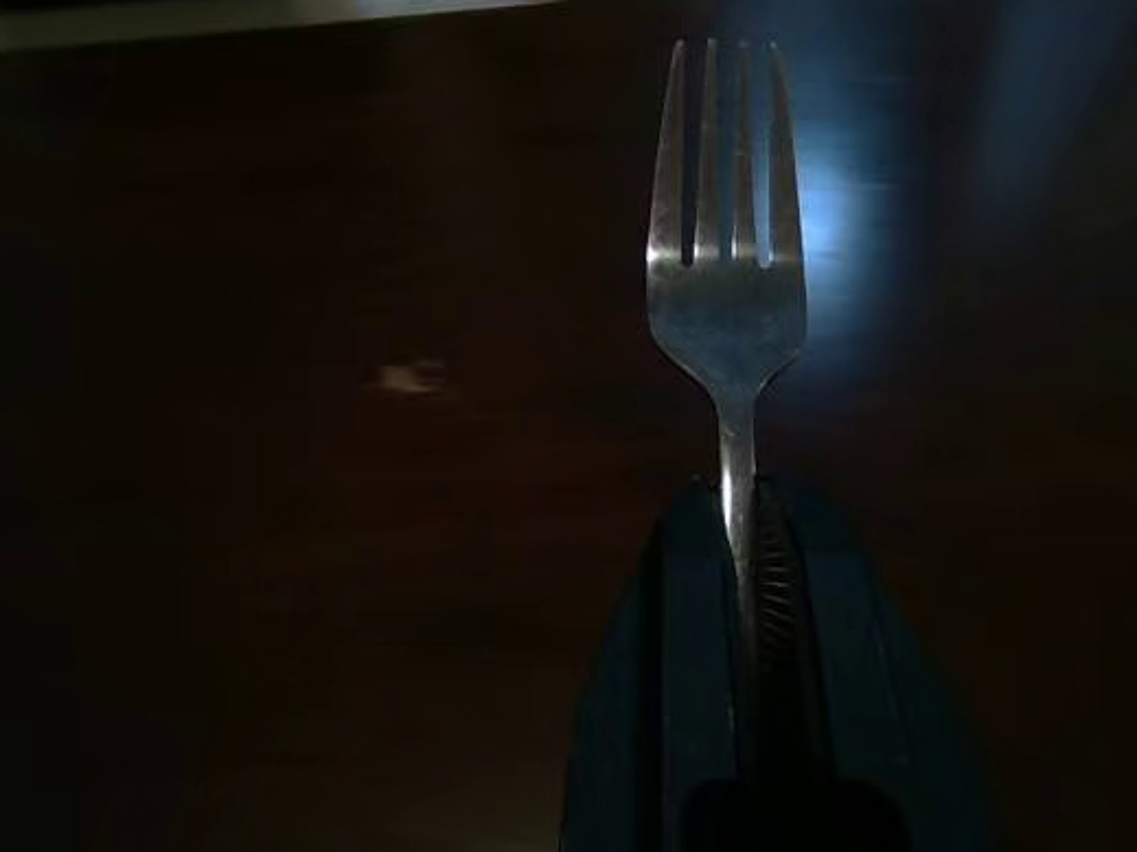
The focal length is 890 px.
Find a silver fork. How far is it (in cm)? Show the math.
Location: (728, 314)
Opposite edges: (651, 328), (805, 328)
Size in the image = 805 − 651 = 154 px
True size ≈ 2.2 cm
Depth = focal length × true size ÷ size in the image = 890 × 2.2 ÷ 154 = 12.7 cm
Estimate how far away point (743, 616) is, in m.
0.095
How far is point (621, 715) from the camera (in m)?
0.074
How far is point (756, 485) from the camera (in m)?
0.109
